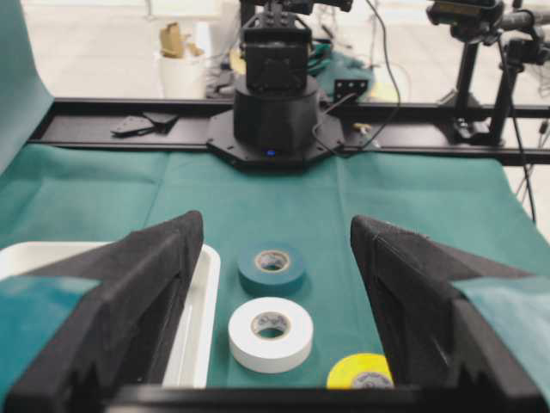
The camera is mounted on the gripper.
- the surface at 146,181 distance from viewpoint: 84.2 centimetres.
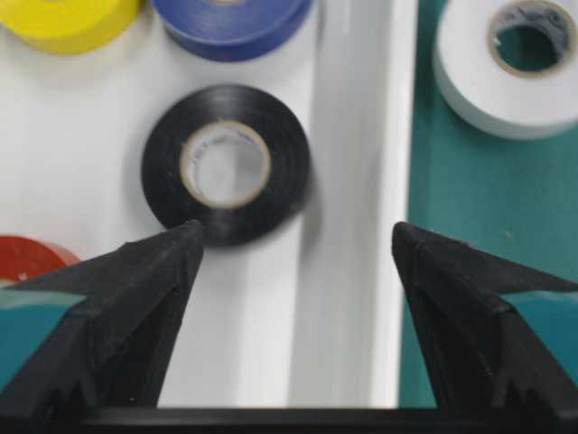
- the surface at 205,373 distance from viewpoint: 22.9 centimetres.
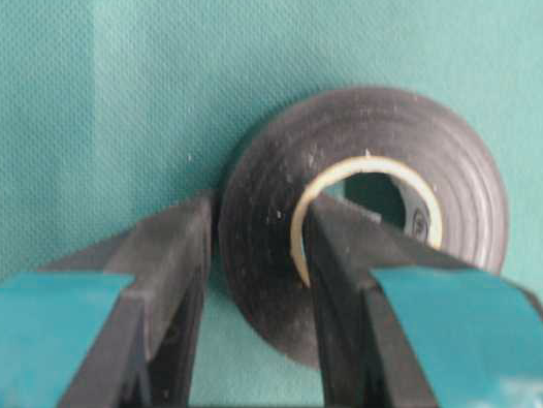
- the surface at 248,48 distance from viewpoint: 16.6 centimetres.
